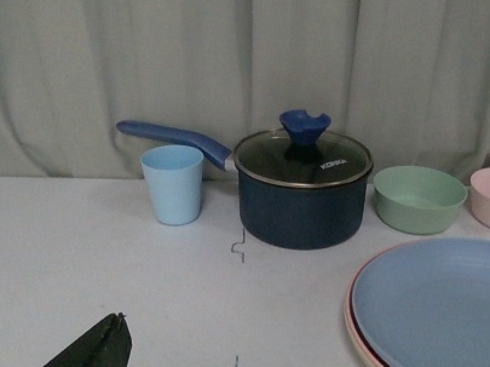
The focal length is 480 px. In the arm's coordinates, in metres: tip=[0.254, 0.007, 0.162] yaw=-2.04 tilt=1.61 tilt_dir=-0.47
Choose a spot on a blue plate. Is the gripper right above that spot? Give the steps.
Blue plate: at (443, 307)
Where the gripper would land: below the image
Gap right in the image ~ 0.172 m
Gap up in the image ~ 0.298 m
Image right, in the arm's axes = (cos(yaw), sin(yaw)) = (cos(-2.04), sin(-2.04)) = (-0.452, -0.892)
Image up, in the arm's axes = (-sin(yaw), cos(yaw)) = (0.892, -0.452)
Move = gap right * image right + gap up * image up = 0.172 * (-0.452, -0.892) + 0.298 * (0.892, -0.452) = (0.188, -0.288) m
New position = tip + move = (0.254, 0.007) + (0.188, -0.288) = (0.442, -0.281) m
Length of the move = sqrt(0.188**2 + (-0.288)**2) = 0.344 m
Lined up (within 0.02 m)? 0.344 >= 0.02, so no
